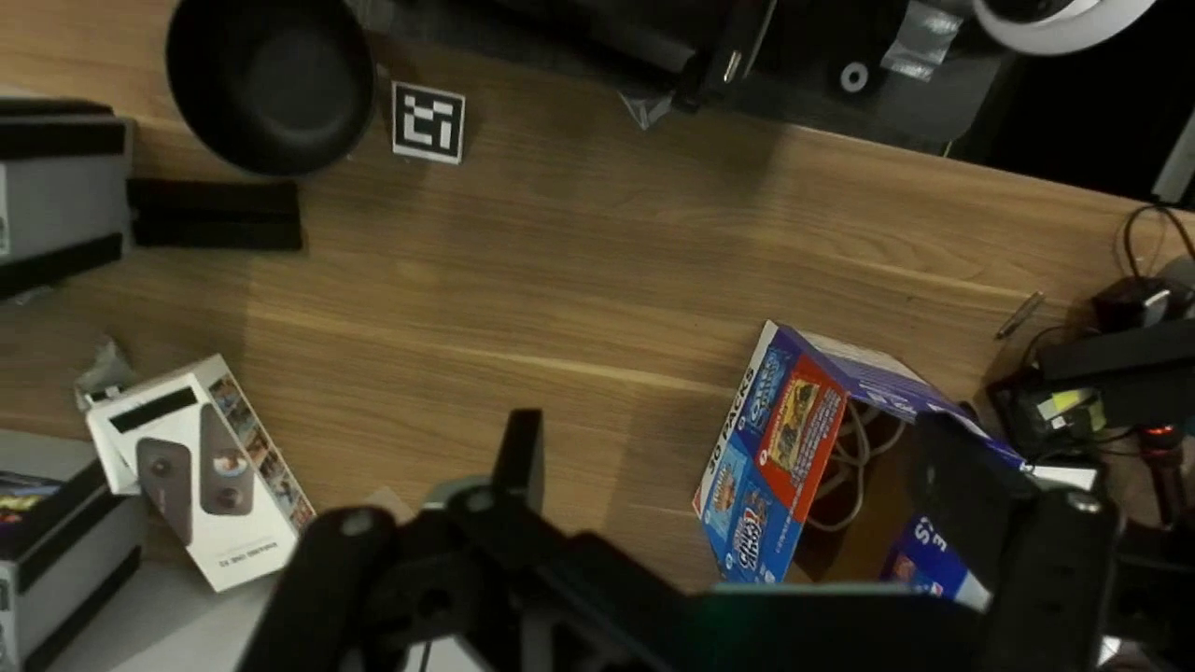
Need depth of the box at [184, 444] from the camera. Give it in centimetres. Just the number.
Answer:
71.2
